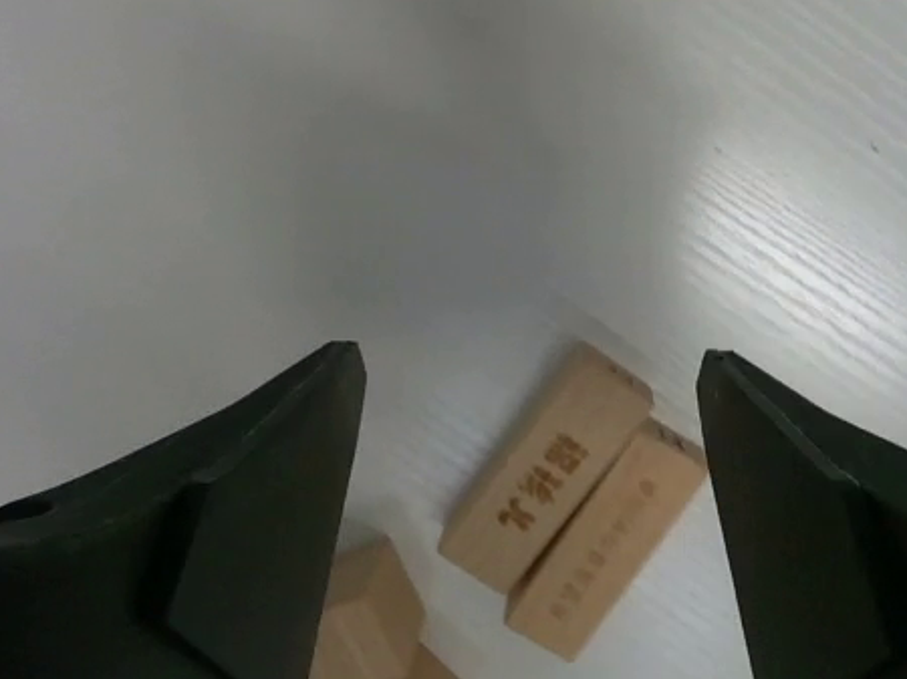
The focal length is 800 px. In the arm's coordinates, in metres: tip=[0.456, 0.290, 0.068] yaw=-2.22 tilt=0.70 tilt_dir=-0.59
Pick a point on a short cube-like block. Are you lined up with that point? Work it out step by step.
Short cube-like block: at (373, 615)
Going straight down, the gripper lands at: (541, 286)
Error right in the picture: about -0.046 m
Error up in the picture: about -0.089 m
Picture right, in the arm's axes = (cos(yaw), sin(yaw)) = (cos(-2.22), sin(-2.22)) = (-0.605, -0.797)
Picture up, in the arm's axes = (-sin(yaw), cos(yaw)) = (0.797, -0.605)
Move = error right * picture right + error up * picture up = -0.046 * (-0.605, -0.797) + (-0.089) * (0.797, -0.605) = (-0.043, 0.091) m
Goal = tip + move = (0.456, 0.290) + (-0.043, 0.091) = (0.413, 0.381) m
Distance to move = sqrt((-0.043)^2 + 0.091^2) = 0.101 m
Lined up (within 0.02 m)? 0.101 >= 0.02, so no
